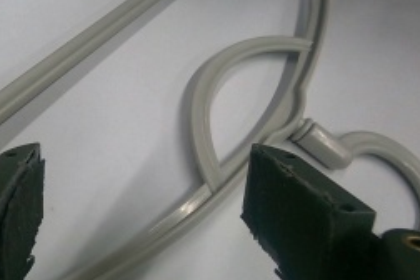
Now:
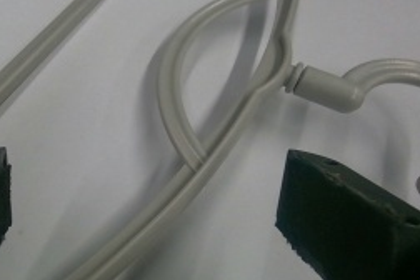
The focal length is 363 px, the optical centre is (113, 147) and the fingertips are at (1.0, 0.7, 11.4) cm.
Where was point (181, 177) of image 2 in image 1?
[202, 194]
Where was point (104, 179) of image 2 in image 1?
[130, 181]
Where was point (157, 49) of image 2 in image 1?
[195, 71]
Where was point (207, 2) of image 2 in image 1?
[242, 39]
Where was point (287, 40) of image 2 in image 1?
[303, 95]
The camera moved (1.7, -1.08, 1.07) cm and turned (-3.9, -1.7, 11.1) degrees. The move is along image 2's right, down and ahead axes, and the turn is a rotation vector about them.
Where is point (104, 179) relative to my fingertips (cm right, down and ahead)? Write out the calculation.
Same point in image 1: (130, 181)
Lens distortion: small
With the camera's turn undone = (130, 181) rotated by (3.9, 1.7, -11.1) degrees = (145, 151)
Parallax in x = 145 - 104 = 41 px
Pixels from centre = 145 - 113 = 32 px
Depth = (focal length * move right - pixels from centre * move ahead) / parallax = (363 * 1.7 - 32 * 1.07) / 41 = (617.1 - 34.24) / 41 = 582.86 / 41 = 14.2 cm
Right of the camera = (x - centre x) * depth / focal length = (104 - 113) * 14.2 / 363 = -0.4 cm
Down from the camera = (y - centre y) * depth / focal length = (179 - 147) * 14.2 / 363 = 1.3 cm
From the fingertips = (right, down, depth) - fingertips = (-0.4, 1.3, 14.2) - (1.0, 0.7, 11.4) = (-1.4, 0.6, 2.8) cm
Between the fingers? no
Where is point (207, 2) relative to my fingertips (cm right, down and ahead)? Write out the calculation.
Same point in image 1: (242, 39)
Lens distortion: small
With the camera's turn undone = (242, 39) rotated by (3.9, 1.7, -11.1) degrees = (231, -15)
Parallax in x = 231 - 207 = 24 px
Pixels from centre = 231 - 113 = 118 px
Depth = (focal length * move right - pixels from centre * move ahead) / parallax = (363 * 1.7 - 118 * 1.07) / 24 = (617.1 - 126.26) / 24 = 490.84 / 24 = 20.5 cm
Right of the camera = (x - centre x) * depth / focal length = (207 - 113) * 20.5 / 363 = 5.3 cm
Down from the camera = (y - centre y) * depth / focal length = (2 - 147) * 20.5 / 363 = -8.2 cm
From the fingertips = (right, down, depth) - fingertips = (5.3, -8.2, 20.5) - (1.0, 0.7, 11.4) = (4.3, -8.9, 9.1) cm
Between the fingers? no
